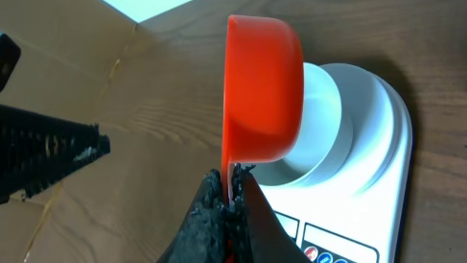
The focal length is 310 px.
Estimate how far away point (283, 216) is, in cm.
30.4
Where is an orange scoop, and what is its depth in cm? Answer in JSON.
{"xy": [264, 62], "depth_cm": 9.4}
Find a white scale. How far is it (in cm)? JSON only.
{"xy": [338, 214], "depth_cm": 26.5}
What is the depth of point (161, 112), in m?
0.626
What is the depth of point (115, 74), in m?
0.950
